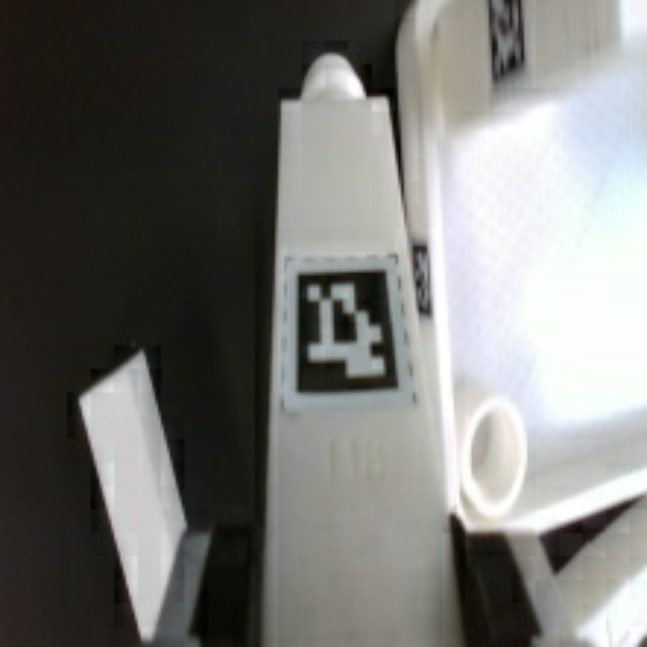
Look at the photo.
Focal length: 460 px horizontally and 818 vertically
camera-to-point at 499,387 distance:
25.0 cm
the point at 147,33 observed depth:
21.3 cm
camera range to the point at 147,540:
21.8 cm
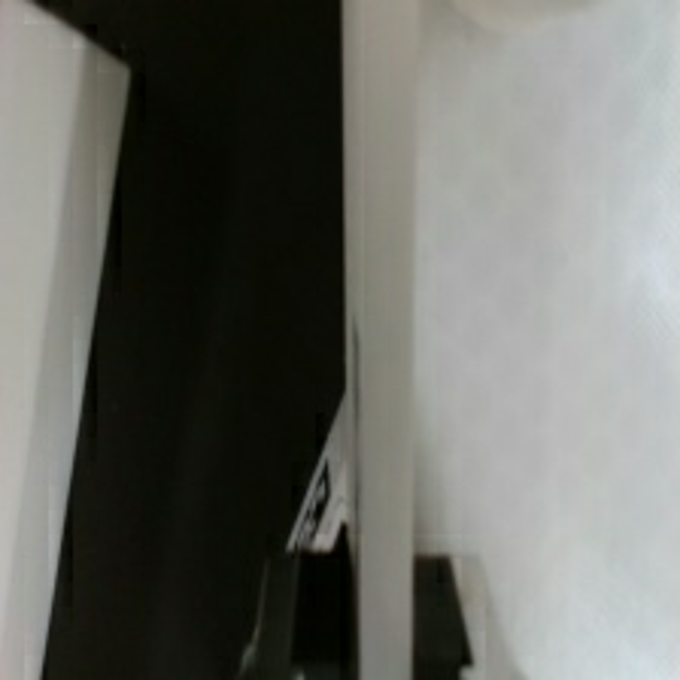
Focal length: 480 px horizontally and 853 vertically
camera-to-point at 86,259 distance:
14.7 cm
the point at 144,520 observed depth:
15.7 cm
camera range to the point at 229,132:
14.7 cm
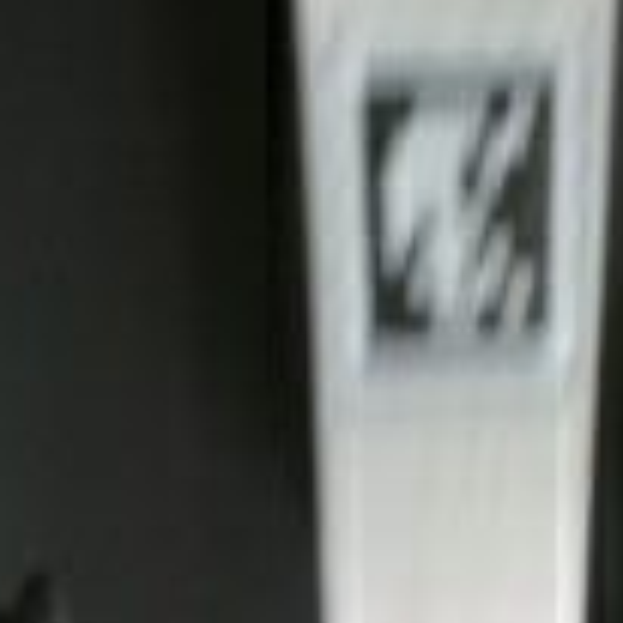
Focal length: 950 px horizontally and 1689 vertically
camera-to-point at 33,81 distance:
13.5 cm
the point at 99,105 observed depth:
13.6 cm
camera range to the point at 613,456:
14.9 cm
